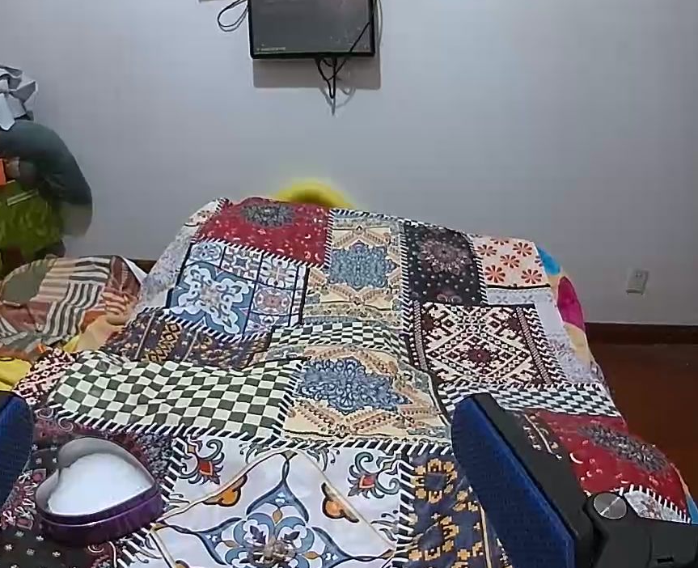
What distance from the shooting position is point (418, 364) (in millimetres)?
687

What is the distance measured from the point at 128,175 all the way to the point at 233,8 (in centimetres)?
73.2

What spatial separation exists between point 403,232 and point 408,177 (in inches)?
27.87

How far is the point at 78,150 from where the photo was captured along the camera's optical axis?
1.659 metres

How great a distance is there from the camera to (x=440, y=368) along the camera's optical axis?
696mm

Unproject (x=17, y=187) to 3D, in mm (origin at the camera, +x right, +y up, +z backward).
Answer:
(-1149, 339, -1452)

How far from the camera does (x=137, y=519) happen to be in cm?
33.0

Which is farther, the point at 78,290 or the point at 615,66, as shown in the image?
the point at 615,66

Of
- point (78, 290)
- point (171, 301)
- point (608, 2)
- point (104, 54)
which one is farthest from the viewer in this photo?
point (104, 54)

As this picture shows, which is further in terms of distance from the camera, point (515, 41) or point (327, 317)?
point (515, 41)

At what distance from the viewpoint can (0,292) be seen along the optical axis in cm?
106.7

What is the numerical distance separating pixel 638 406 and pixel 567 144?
2.922ft

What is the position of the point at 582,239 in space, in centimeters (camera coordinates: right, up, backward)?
(84.4, 14.2, -164.4)

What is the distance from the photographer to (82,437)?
1.367 ft

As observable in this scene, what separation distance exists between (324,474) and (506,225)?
1424 mm

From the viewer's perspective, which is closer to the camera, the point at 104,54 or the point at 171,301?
the point at 171,301

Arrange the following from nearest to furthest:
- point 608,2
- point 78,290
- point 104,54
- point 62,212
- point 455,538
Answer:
point 455,538
point 78,290
point 608,2
point 104,54
point 62,212

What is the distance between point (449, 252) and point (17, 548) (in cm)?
82.0

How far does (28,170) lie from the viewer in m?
1.466

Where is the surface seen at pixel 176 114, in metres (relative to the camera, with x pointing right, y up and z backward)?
(-0.583, 0.592, -1.592)

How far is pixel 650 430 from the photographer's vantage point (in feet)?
4.419

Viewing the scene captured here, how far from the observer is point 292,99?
1550mm

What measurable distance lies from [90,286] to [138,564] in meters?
0.967
